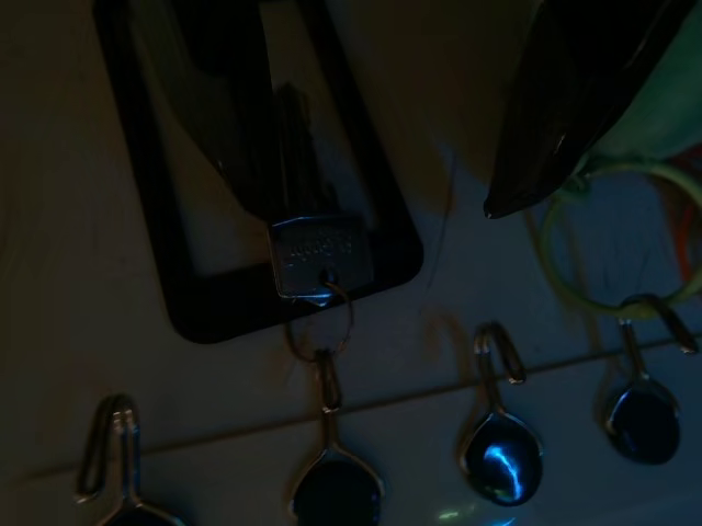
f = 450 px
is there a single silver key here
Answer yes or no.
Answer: Yes.
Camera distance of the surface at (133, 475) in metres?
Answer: 0.098 m.
